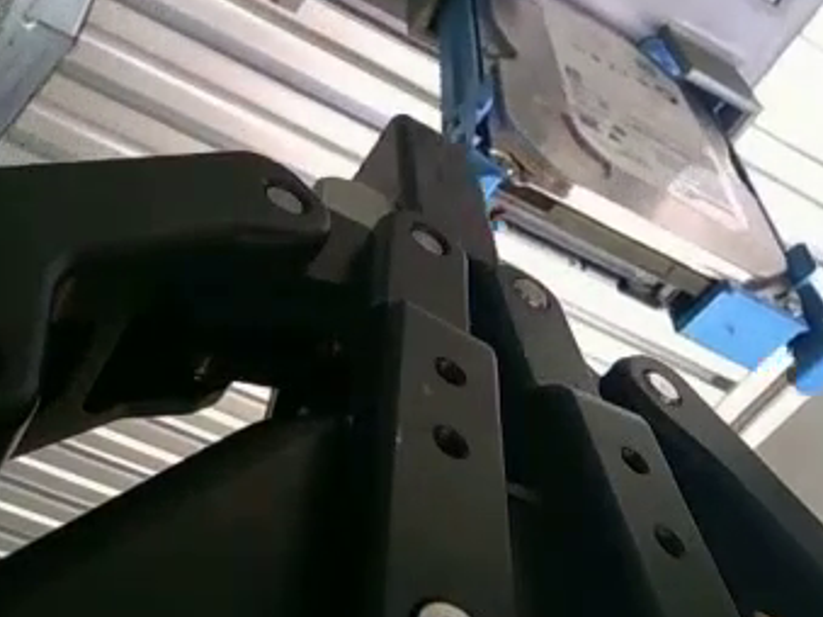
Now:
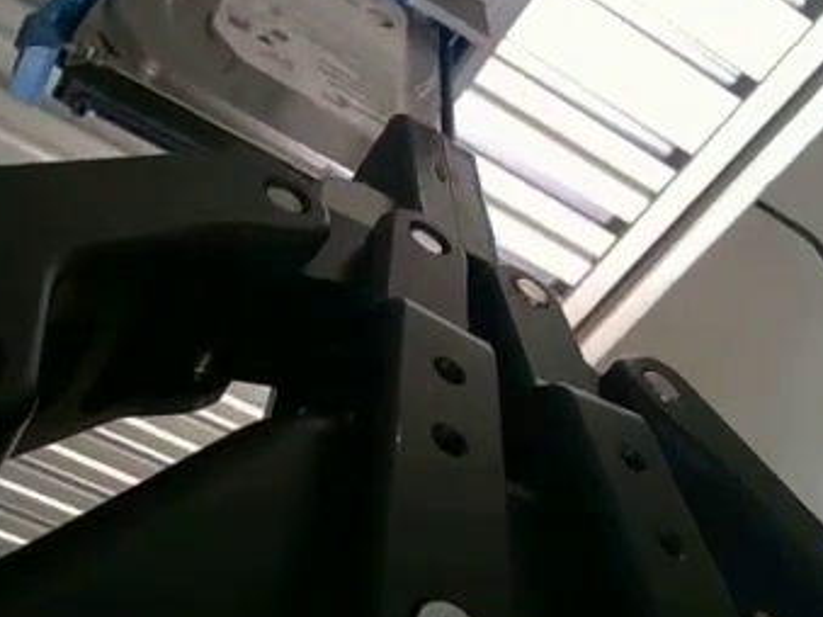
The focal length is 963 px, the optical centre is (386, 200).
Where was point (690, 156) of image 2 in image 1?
out of view
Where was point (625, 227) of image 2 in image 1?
out of view
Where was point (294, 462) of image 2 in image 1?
on the gripper
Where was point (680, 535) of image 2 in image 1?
on the gripper
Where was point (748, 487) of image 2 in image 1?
on the gripper
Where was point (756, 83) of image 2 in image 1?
out of view
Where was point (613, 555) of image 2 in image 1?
on the gripper
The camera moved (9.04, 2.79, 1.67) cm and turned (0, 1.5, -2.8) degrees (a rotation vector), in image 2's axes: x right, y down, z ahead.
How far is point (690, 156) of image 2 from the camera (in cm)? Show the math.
In image 1: out of view, so can't triangulate
Depth ~ 40.1 cm
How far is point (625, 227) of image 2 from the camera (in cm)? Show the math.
In image 1: out of view, so can't triangulate
Depth ~ 41.9 cm
